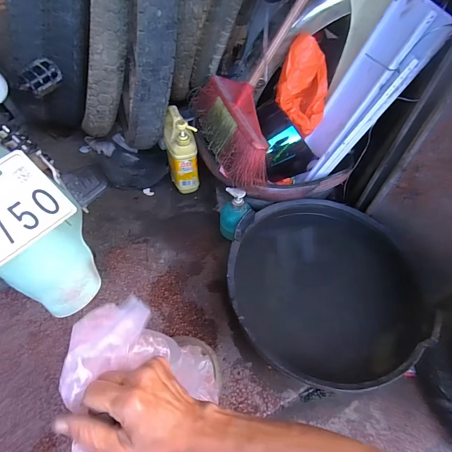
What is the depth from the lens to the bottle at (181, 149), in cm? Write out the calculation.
Opposite edges: (176, 106), (180, 192)
Physical size parallel to the image plane ≈ 23.8 cm
Size in the image = √((180 - 176)² + (192 - 106)²) = 86 px
Focal length ≈ 290 px
Depth = focal length · physical size / size in the image = 290 · 23.8 / 86 = 80.3 cm
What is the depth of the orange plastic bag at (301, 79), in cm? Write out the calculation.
Opposite edges: (314, 37), (297, 129)
Physical size parallel to the image plane ≈ 22.1 cm
Size in the image = √((314 - 297)² + (129 - 37)²) = 94 px
Depth = focal length · physical size / size in the image = 290 · 22.1 / 94 = 68.2 cm
